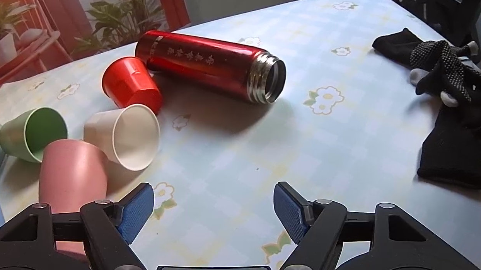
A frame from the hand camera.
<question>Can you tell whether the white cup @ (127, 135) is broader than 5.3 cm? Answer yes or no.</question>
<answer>Yes.</answer>
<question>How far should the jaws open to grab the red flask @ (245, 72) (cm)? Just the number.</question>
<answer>5.3</answer>
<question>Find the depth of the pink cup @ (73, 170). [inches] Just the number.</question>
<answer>9.1</answer>
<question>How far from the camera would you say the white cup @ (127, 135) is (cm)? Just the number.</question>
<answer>27.7</answer>
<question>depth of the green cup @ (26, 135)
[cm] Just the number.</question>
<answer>31.0</answer>
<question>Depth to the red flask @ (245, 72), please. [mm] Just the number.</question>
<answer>280</answer>
